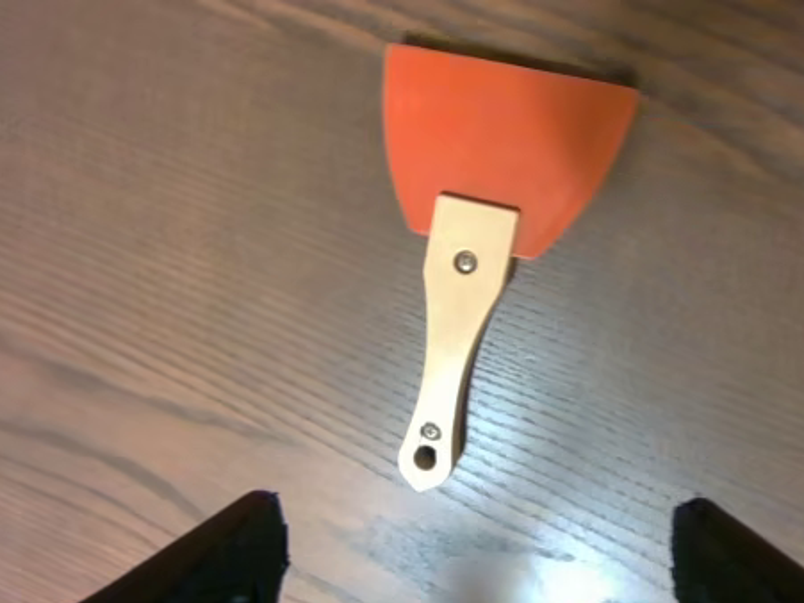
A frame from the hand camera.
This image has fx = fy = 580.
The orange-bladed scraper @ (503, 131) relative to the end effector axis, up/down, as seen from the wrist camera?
up: 4.0cm

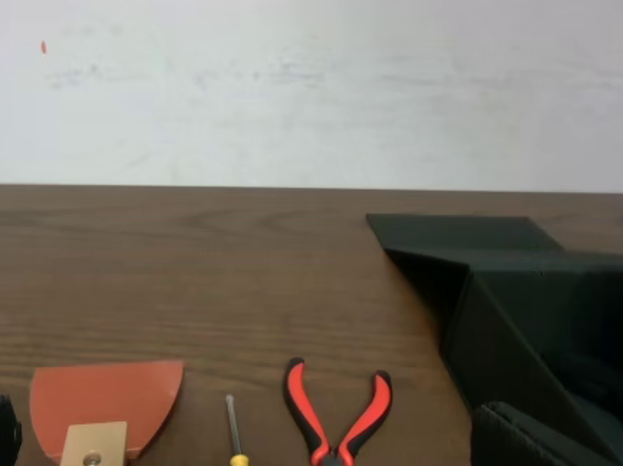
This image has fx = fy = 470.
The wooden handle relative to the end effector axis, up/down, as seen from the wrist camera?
down: 14.3cm

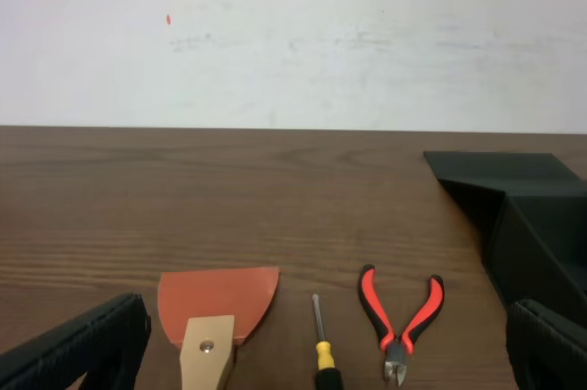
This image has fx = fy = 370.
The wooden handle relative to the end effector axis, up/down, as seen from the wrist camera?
down: 14.3cm

